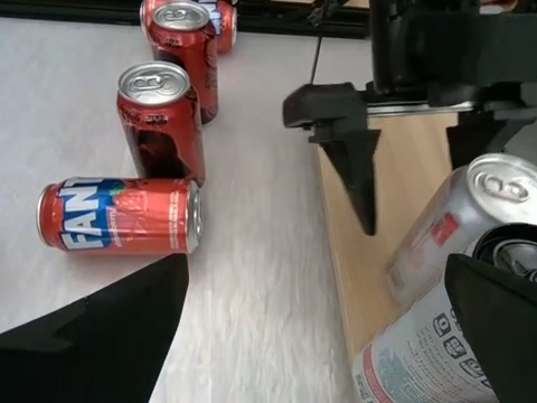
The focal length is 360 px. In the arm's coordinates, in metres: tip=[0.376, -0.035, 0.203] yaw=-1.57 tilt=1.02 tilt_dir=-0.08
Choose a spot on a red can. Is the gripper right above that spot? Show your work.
Red can: pixel (104, 216)
Spot straight below the gripper: (262, 400)
Gap right in the image ≈ -0.131 m
Gap up in the image ≈ 0.114 m
Image right, in the arm's axes = (cos(yaw), sin(yaw)) = (cos(-1.57), sin(-1.57)) = (0.001, -1.000)
Image up, in the arm's axes = (-sin(yaw), cos(yaw)) = (1.000, 0.001)
Move = gap right × image right + gap up × image up = -0.131 × (0.001, -1.000) + 0.114 × (1.000, 0.001) = (0.114, 0.131) m
New position = tip + move = (0.376, -0.035) + (0.114, 0.131) = (0.490, 0.096) m
Length of the move = √(0.114² + 0.131²) = 0.174 m
Lined up (within 0.02 m)? 0.174 ≥ 0.02, so no
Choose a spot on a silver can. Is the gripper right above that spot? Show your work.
Silver can: pixel (497, 191)
Spot straight below the gripper: (262, 400)
Gap right in the image ≈ 0.113 m
Gap up in the image ≈ 0.073 m
Image right, in the arm's axes = (cos(yaw), sin(yaw)) = (cos(-1.57), sin(-1.57)) = (0.001, -1.000)
Image up, in the arm's axes = (-sin(yaw), cos(yaw)) = (1.000, 0.001)
Move = gap right × image right + gap up × image up = 0.113 × (0.001, -1.000) + 0.073 × (1.000, 0.001) = (0.073, -0.113) m
New position = tip + move = (0.376, -0.035) + (0.073, -0.113) = (0.449, -0.148) m
Length of the move = √(0.073² + (-0.113)²) = 0.135 m
Lined up (within 0.02 m)? 0.135 ≥ 0.02, so no
